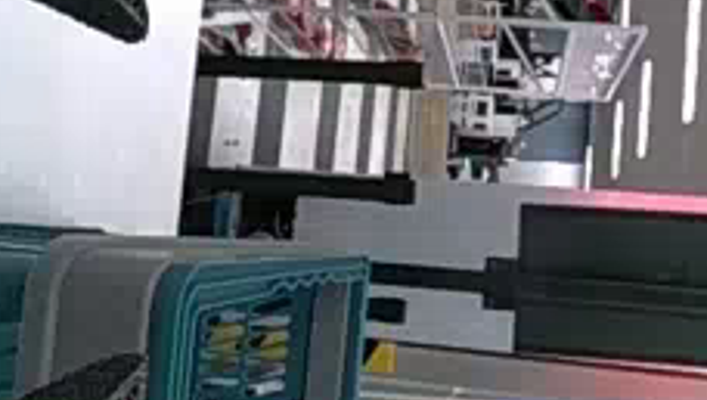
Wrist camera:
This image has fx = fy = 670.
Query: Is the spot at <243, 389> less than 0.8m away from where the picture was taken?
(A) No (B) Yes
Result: (B)
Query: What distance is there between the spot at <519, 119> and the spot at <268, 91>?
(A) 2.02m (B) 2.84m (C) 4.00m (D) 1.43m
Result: (B)
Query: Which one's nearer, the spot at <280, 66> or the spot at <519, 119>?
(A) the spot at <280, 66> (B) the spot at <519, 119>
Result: (A)
